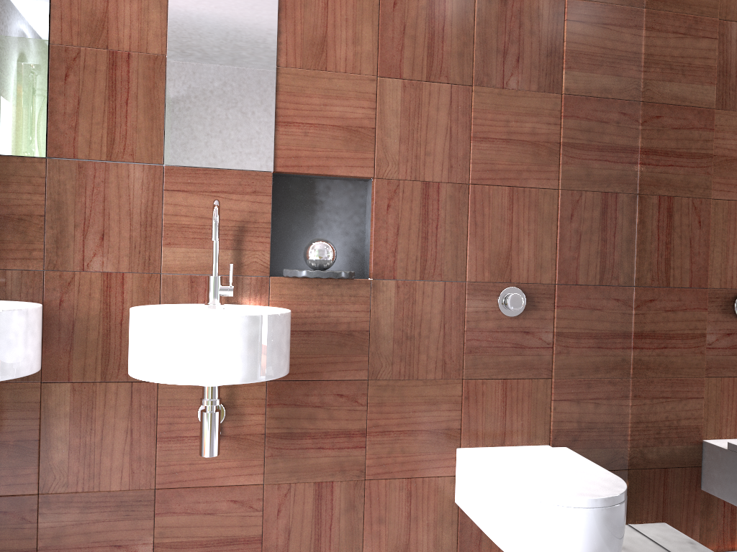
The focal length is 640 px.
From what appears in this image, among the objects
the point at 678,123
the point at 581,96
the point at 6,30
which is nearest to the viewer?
the point at 6,30

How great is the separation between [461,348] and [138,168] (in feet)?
3.73

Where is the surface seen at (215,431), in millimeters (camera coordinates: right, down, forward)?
(-416, 424, 1736)

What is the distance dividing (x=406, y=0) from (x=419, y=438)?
54.9 inches

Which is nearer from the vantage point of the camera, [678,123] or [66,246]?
[66,246]

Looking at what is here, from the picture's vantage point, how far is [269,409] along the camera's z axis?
195cm

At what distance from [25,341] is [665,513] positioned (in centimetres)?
192

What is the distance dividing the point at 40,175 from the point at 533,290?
1.54 metres

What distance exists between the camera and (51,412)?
1.81 metres

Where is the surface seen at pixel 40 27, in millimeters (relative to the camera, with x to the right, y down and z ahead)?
(-915, -694, 1781)

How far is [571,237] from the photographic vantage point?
7.02ft

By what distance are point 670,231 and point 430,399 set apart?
934 mm

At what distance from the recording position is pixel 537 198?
212 centimetres

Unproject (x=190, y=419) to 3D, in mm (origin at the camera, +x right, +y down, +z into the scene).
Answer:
(-529, 427, 1896)

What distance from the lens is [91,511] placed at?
184cm

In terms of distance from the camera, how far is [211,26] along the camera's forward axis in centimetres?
188

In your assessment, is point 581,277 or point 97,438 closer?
point 97,438

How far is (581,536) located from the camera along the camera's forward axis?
1.58m

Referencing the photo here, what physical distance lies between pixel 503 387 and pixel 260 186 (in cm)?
102

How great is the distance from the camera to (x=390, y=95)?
201cm

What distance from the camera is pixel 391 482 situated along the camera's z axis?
2034mm

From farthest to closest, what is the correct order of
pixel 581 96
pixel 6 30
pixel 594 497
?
pixel 581 96 > pixel 6 30 > pixel 594 497

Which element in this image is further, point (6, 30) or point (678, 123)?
point (678, 123)
